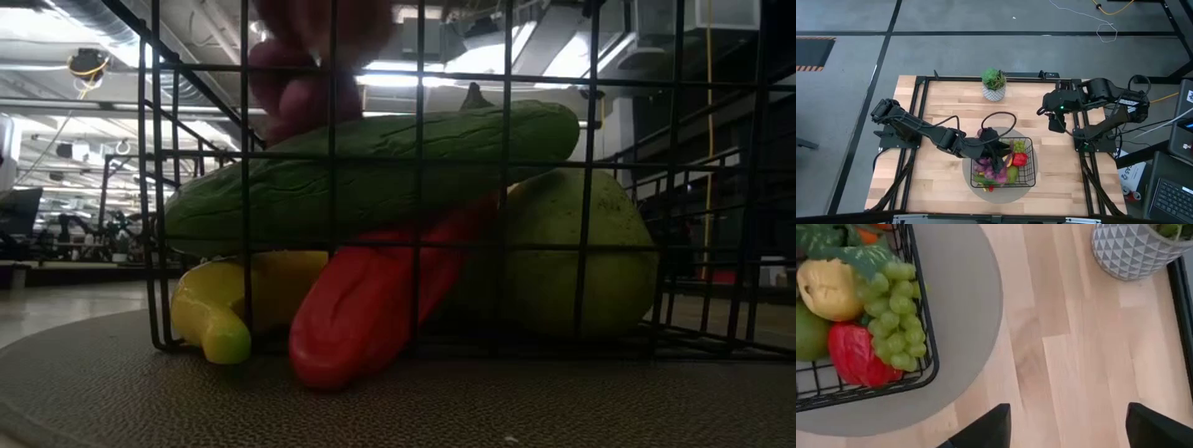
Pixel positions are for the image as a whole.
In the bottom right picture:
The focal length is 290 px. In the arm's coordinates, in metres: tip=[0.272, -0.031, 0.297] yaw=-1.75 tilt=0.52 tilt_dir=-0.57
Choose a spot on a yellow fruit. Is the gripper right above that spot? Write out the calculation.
Yellow fruit: at (832, 289)
Going straight down, the gripper lands at: (1000, 409)
Error right in the image ≈ -0.163 m
Error up in the image ≈ 0.109 m
Image right, in the arm's axes = (cos(yaw), sin(yaw)) = (cos(-1.75), sin(-1.75)) = (-0.178, -0.984)
Image up, in the arm's axes = (-sin(yaw), cos(yaw)) = (0.984, -0.178)
Move = error right × image right + error up × image up = -0.163 × (-0.178, -0.984) + 0.109 × (0.984, -0.178) = (0.136, 0.141) m
Target = tip + move = (0.272, -0.031) + (0.136, 0.141) = (0.408, 0.110) m
Length of the move = √(0.136² + 0.141²) = 0.196 m
Lined up (within 0.02 m)? 0.196 ≥ 0.02, so no
